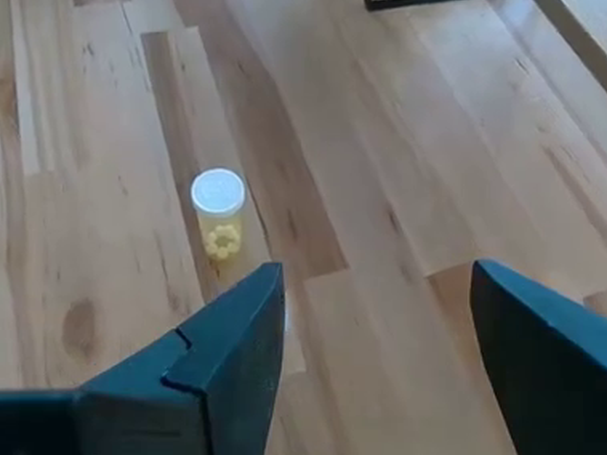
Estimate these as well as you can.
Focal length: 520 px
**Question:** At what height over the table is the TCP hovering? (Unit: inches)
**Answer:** About 7.5 in.

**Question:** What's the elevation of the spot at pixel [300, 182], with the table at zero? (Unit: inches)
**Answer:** About 0.0 in.

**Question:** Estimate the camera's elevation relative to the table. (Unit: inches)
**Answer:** About 11.4 in.

